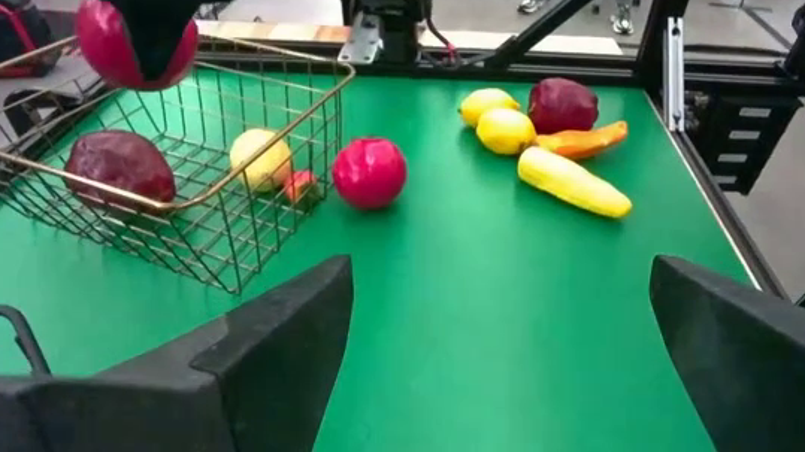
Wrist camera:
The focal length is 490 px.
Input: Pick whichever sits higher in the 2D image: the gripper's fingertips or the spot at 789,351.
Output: the gripper's fingertips
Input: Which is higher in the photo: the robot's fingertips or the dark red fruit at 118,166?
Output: the dark red fruit at 118,166
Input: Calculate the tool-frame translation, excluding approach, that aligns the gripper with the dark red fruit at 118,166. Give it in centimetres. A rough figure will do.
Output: 31 cm to the left; 7 cm down
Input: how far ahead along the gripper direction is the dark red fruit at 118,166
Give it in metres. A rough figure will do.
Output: around 0.30 m
